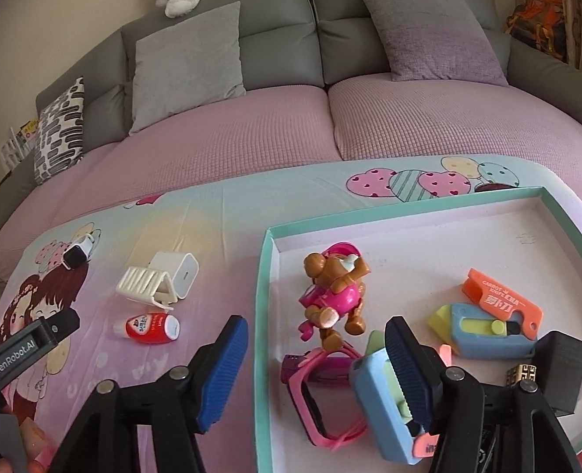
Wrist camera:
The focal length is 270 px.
For the point at (513,153) and the shallow teal-rimmed tray seen at (265,290), which is farther from the camera?
the point at (513,153)
Can you tell how far the grey sofa seen at (309,28) is from the camera? Write numbers in words.
twenty-eight inches
How far back from the lens is the point at (329,68)? Write numbers in words.
twenty-nine inches
